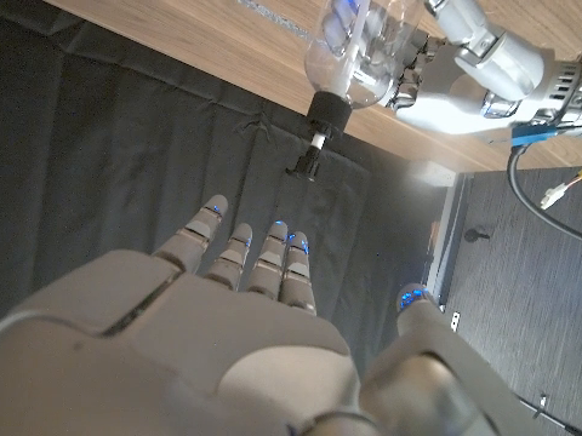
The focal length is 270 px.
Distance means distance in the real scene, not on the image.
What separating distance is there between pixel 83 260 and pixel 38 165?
18.5cm

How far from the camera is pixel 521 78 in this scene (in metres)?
0.199

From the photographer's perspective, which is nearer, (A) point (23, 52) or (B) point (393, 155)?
(A) point (23, 52)

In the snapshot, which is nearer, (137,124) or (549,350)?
(137,124)

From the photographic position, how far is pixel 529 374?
53.64 inches

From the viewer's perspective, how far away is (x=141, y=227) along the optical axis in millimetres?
581

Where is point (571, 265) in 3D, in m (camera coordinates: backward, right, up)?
(-1.327, 1.312, -0.211)

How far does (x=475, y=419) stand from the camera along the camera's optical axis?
0.203 feet

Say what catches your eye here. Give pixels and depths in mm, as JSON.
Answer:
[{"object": "bottle", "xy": [354, 49], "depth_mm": 194}]

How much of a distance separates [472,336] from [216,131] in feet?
5.950

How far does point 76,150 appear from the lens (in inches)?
20.31

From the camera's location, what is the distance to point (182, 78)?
0.583 m

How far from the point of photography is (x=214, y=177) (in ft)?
2.096

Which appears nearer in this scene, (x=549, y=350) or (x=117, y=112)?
(x=117, y=112)

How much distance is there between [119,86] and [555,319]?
6.272 ft

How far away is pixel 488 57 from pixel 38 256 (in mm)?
718

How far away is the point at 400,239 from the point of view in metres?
0.924

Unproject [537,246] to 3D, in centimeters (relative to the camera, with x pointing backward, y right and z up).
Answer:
(-146.3, 127.6, -14.0)
